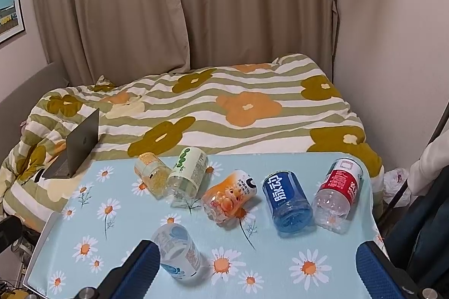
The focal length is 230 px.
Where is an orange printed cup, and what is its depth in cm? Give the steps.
Location: (229, 196)
Opposite edges: (220, 183), (238, 208)
Span in pixels = √((238 − 220)² + (208 − 183)²) = 31 px
True span ≈ 5.3 cm
Depth = focal length × true span ÷ span in pixels = 230 × 5.3 ÷ 31 = 39.3 cm
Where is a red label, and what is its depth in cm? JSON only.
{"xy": [341, 182], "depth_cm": 37.2}
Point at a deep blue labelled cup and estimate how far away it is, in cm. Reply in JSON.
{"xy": [286, 198], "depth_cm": 35.5}
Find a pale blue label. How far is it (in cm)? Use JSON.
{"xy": [178, 255], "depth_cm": 28.3}
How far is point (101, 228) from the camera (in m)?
0.396
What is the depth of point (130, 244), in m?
0.373
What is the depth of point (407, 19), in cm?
57.6
